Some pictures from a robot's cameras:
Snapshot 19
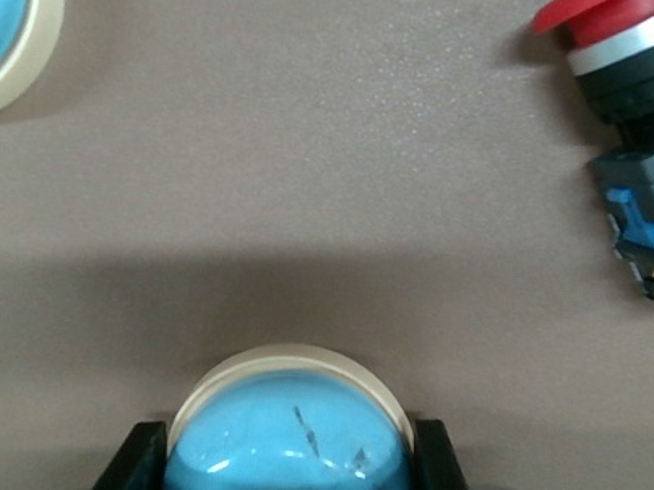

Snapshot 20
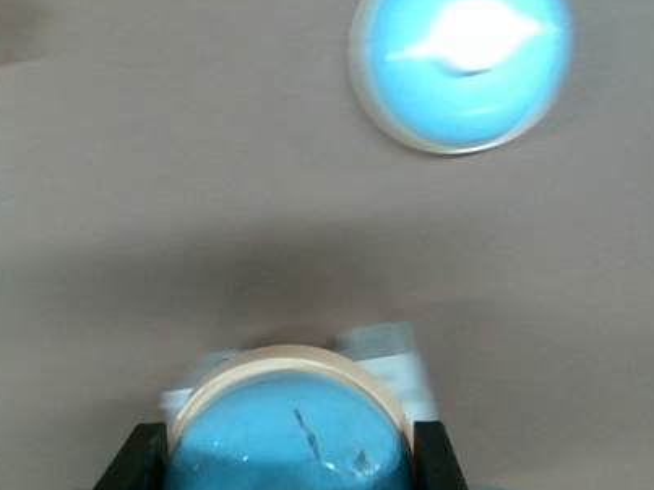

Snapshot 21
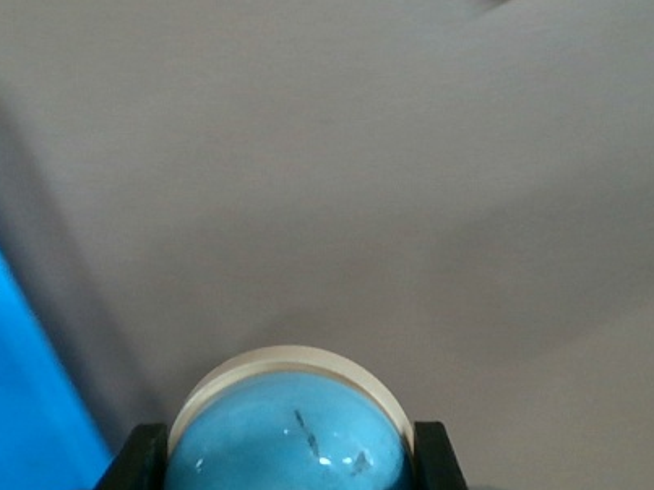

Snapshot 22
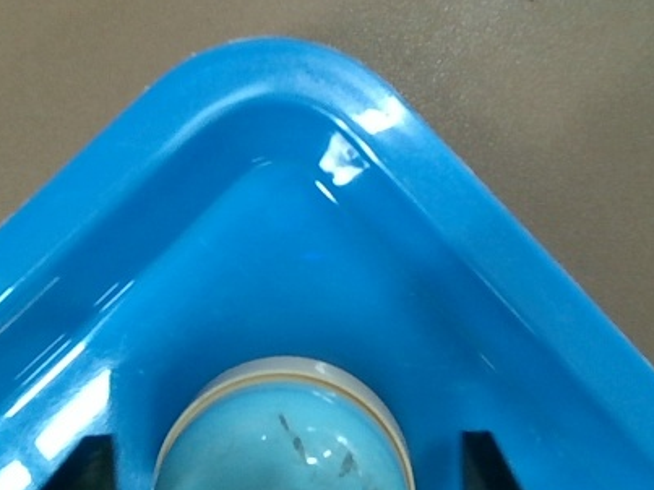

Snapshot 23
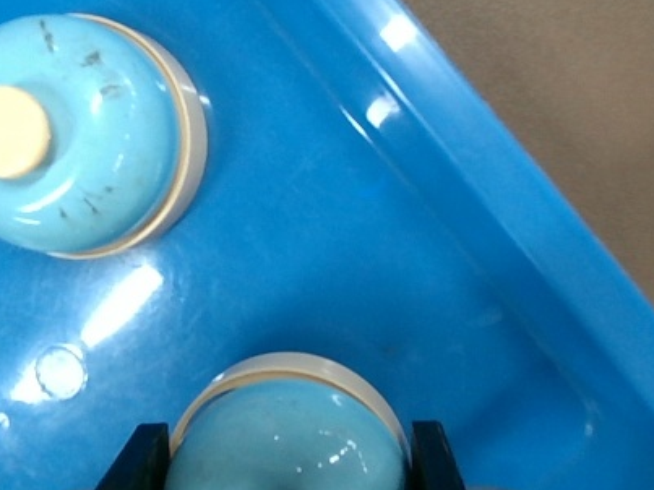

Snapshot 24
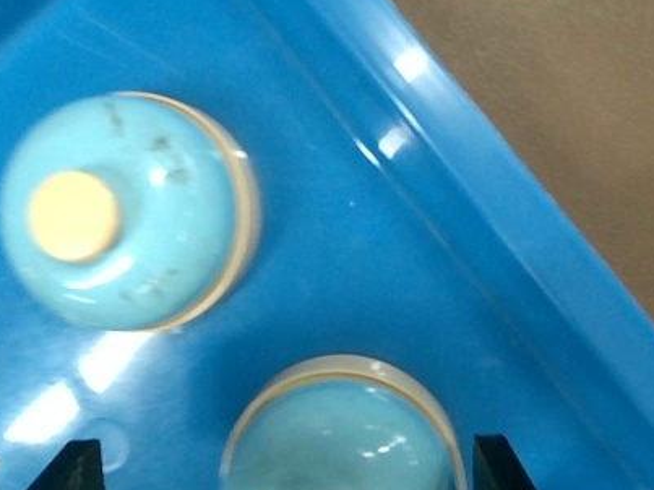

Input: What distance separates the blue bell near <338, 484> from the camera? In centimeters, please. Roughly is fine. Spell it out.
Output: fourteen centimetres
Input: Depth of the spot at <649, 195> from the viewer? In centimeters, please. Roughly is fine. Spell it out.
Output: seventeen centimetres
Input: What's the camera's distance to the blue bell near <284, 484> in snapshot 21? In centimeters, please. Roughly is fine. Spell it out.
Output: thirteen centimetres
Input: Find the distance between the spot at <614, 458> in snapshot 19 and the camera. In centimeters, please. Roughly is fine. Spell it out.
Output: sixteen centimetres
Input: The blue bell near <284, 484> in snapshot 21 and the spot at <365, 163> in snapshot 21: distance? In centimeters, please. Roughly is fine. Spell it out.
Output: sixteen centimetres
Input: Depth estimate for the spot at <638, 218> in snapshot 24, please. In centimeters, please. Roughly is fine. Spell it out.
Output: seventeen centimetres
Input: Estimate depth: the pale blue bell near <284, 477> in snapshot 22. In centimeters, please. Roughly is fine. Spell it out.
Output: thirteen centimetres
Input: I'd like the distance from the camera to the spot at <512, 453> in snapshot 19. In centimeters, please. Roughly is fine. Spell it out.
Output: sixteen centimetres
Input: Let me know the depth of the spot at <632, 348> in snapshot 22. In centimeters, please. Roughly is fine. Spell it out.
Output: fourteen centimetres
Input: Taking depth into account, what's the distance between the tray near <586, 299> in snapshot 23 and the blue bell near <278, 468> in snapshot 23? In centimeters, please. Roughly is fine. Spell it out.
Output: eight centimetres
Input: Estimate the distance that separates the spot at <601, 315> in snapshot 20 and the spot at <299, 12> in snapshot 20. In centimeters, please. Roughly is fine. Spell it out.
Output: fourteen centimetres
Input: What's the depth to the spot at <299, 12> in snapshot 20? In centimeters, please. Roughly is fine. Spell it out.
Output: twenty centimetres
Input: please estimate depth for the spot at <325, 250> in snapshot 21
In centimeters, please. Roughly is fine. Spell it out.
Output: twenty-eight centimetres
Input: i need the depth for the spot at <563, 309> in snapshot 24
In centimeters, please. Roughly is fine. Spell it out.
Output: fourteen centimetres
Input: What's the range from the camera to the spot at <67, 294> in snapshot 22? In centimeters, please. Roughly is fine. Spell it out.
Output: fifteen centimetres
